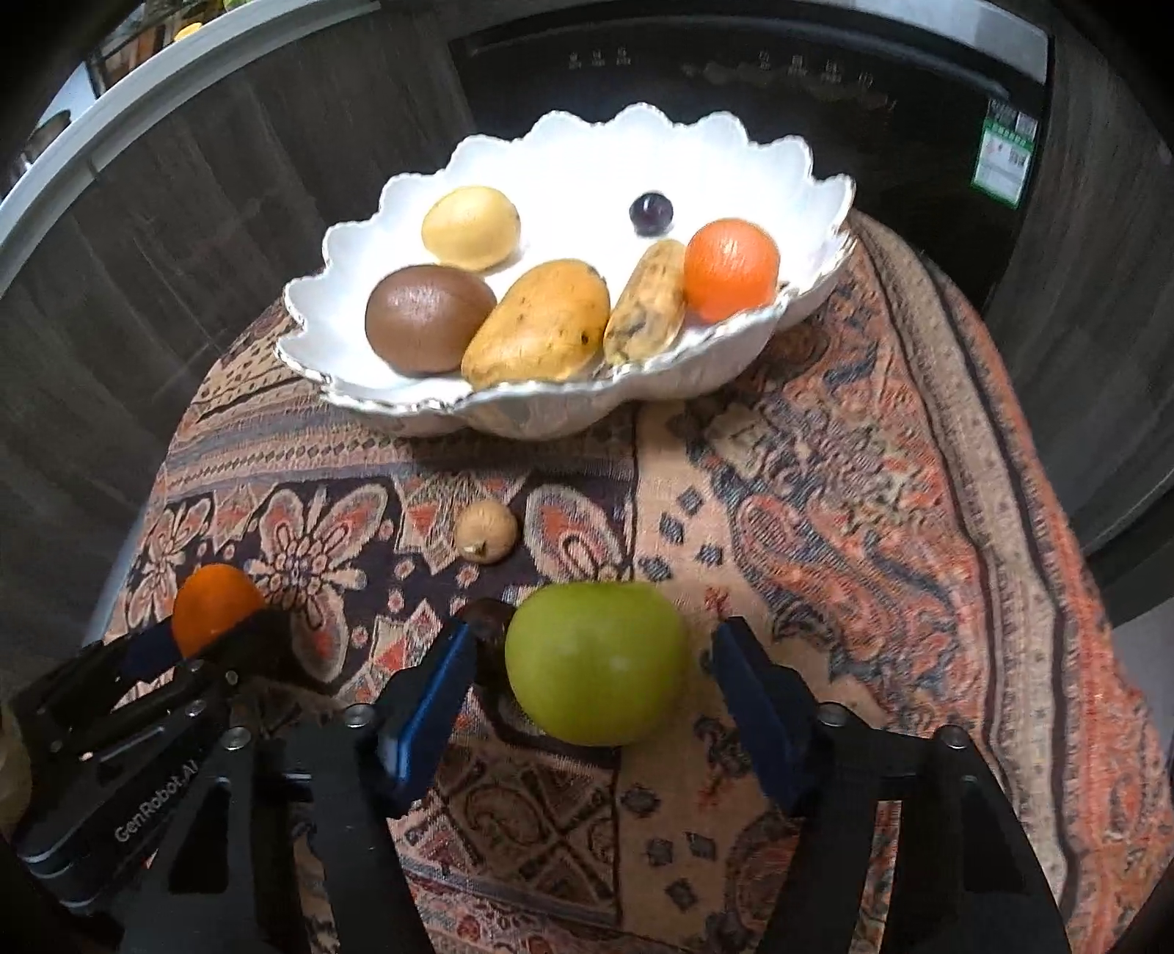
(1) Reading the objects left to right like words in a sentence, does the kiwi come before or after the mandarin located at (731, 269)?
Solution: before
(2) Moving at the same steady speed straight from the camera, which could the gripper reach first, the grape located at (651, 213) or the mandarin located at (731, 269)?
Solution: the mandarin
(3) In a horizontally mirrored copy of this shot, the kiwi sits on which side of the grape located at (651, 213), right or left?
Solution: right
(4) Ranking the objects by how close they appear to the image's bottom edge, closest first, does the grape located at (651, 213) rank above the green apple?
Solution: no
